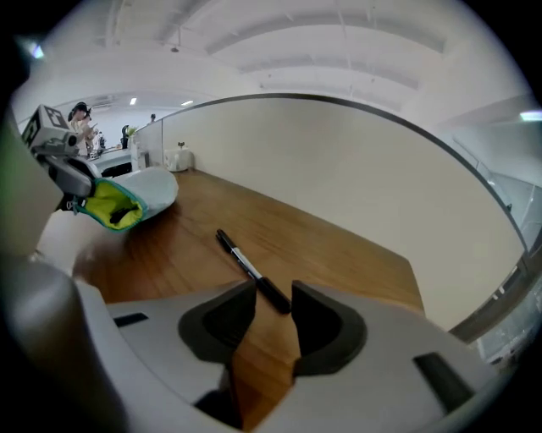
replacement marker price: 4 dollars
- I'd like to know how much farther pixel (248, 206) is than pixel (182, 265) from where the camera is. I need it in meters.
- 0.151 m farther.
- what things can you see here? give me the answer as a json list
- ["marker", "table", "pouch", "divider panel", "gripper fingers", "person"]
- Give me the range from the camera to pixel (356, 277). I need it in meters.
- That's 0.162 m.
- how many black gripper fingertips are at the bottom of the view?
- there are two black gripper fingertips.
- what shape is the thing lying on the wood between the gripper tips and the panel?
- long, thin and straight, like a stick
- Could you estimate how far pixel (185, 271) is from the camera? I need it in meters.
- Around 0.128 m.
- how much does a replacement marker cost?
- a replacement marker costs 4 dollars.
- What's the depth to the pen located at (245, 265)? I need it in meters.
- About 0.149 m.
